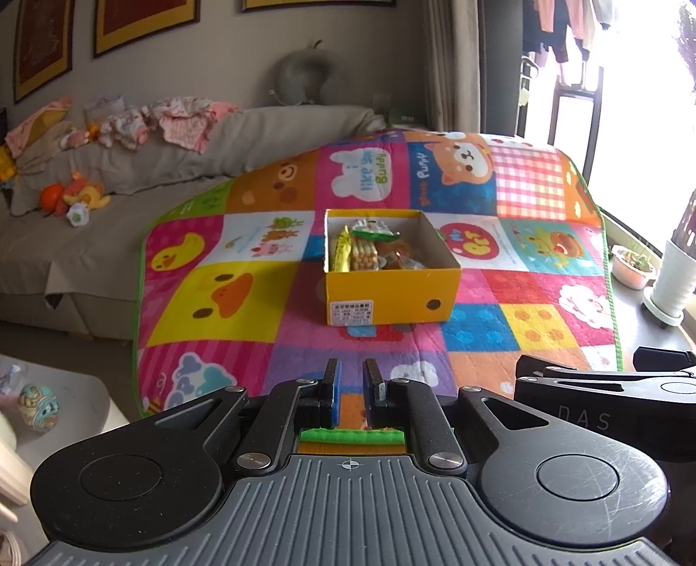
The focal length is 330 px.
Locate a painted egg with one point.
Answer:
(38,407)

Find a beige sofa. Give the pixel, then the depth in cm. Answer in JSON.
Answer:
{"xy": [87, 217], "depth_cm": 94.2}

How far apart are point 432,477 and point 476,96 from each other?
1149 mm

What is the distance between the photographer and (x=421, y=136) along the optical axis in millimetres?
705

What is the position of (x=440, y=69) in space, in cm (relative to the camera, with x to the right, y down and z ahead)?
(29.8, -74.8, 88.9)

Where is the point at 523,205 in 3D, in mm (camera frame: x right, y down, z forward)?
(395, -194, 656)

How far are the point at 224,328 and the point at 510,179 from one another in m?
0.652

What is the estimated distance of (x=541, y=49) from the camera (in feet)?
4.602

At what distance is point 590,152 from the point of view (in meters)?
2.101

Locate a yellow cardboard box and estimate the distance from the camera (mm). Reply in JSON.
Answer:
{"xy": [391, 296], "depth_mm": 369}

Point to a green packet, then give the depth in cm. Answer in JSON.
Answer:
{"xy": [373, 229], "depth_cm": 47.0}

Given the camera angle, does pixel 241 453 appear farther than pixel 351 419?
No

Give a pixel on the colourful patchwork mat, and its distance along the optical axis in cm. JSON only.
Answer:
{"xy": [226, 300], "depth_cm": 42.6}

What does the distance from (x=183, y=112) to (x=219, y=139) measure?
215mm

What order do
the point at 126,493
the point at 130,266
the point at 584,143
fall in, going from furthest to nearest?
the point at 584,143 → the point at 130,266 → the point at 126,493

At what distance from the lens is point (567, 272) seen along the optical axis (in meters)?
0.513

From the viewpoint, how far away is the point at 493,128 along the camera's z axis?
1008 millimetres

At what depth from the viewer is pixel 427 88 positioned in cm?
100.3

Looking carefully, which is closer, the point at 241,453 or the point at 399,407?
the point at 241,453

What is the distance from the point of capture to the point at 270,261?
1.683 feet

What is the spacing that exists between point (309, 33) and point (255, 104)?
16.12 inches

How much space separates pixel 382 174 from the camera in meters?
0.645
